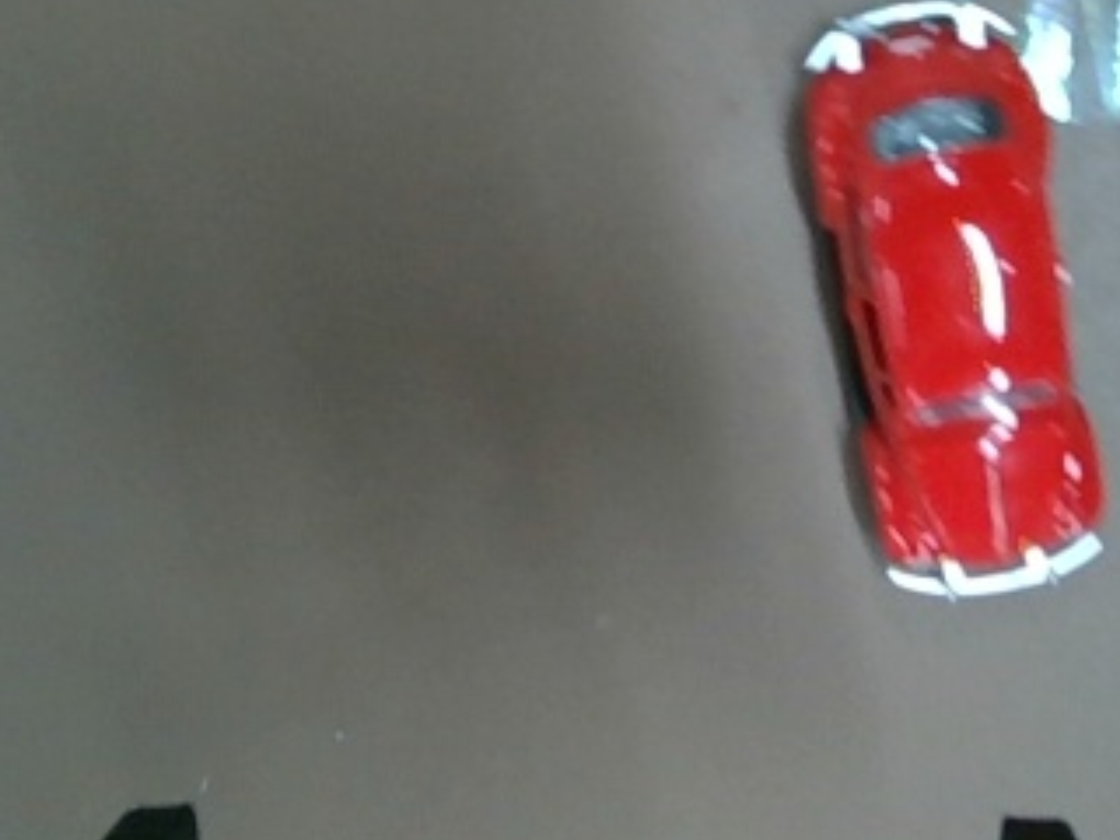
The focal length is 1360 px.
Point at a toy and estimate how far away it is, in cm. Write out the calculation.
Position in the image: (929, 141)
Edge pixels: (904, 3), (999, 594)
Apparent span = sqrt((999 - 904)^2 + (594 - 3)^2) = 599 px
Physical span ≈ 12.2 cm
Distance from the camera = focal length * physical span / apparent span = 1360 * 12.2 / 599 = 27.7 cm
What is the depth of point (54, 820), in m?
0.306
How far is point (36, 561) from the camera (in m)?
0.298
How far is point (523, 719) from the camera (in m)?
0.299
